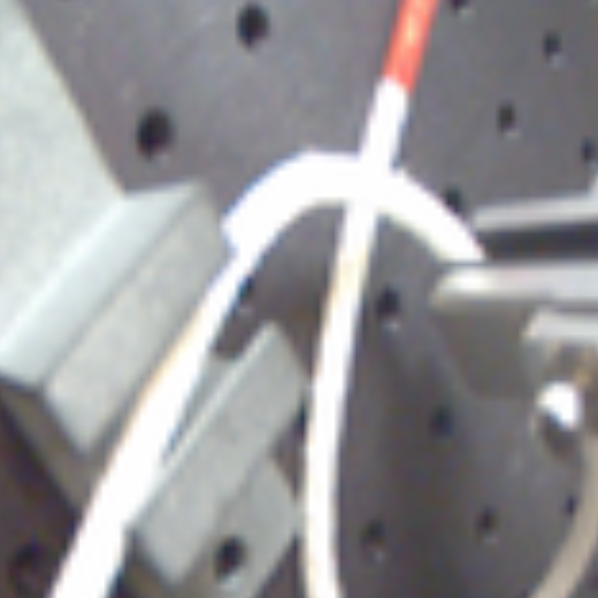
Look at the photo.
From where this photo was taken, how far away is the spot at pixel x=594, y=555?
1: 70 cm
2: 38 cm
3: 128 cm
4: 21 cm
4
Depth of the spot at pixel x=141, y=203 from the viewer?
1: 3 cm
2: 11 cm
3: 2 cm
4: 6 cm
2
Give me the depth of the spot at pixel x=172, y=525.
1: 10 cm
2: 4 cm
1
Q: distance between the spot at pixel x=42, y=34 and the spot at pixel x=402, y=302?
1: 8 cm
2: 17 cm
1
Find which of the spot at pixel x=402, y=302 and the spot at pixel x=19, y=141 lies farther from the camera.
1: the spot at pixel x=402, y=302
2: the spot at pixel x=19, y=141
1
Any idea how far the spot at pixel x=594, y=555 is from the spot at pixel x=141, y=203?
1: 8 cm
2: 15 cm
2
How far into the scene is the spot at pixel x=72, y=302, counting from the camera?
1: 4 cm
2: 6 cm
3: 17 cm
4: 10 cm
4
